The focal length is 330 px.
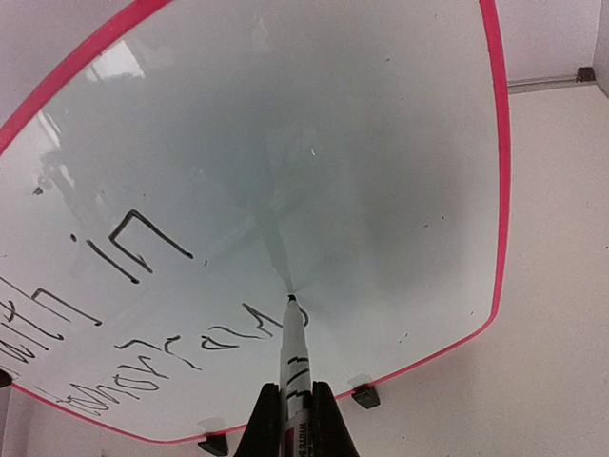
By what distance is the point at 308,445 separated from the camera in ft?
0.20

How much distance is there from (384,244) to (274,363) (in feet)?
0.35

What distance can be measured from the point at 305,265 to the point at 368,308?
0.06 m

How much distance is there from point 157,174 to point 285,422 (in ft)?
0.27

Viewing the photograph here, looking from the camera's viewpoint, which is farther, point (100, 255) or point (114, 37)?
point (100, 255)

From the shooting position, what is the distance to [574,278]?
23.3 cm

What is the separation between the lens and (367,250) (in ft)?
0.47

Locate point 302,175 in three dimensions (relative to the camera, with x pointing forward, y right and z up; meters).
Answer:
(0.111, 0.002, 0.019)

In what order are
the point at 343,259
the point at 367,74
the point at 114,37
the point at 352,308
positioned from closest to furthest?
the point at 114,37
the point at 367,74
the point at 343,259
the point at 352,308

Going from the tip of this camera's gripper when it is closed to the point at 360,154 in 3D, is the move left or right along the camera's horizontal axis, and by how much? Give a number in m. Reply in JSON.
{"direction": "right", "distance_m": 0.019}

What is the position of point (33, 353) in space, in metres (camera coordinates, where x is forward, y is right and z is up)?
(0.148, -0.163, -0.076)

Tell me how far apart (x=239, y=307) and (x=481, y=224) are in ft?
0.41

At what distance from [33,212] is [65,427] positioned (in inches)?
19.04

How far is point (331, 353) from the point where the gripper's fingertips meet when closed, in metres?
0.11

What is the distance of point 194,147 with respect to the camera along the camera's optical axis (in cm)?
9.6

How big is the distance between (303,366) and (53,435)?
551mm

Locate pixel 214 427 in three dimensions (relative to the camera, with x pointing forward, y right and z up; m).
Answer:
(0.262, -0.076, -0.183)

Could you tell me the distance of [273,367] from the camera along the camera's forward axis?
0.20 m

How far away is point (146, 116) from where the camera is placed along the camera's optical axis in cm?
8.6

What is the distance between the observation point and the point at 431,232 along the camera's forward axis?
14.3 cm

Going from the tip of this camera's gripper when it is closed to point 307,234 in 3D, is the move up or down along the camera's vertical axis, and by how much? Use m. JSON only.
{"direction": "up", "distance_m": 0.050}

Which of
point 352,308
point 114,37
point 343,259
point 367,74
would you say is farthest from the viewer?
point 352,308

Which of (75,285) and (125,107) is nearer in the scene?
(125,107)

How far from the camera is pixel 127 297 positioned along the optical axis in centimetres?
13.1

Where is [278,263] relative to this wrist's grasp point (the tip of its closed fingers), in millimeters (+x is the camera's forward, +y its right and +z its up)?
(42, -10, 38)

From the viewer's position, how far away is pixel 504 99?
103 mm
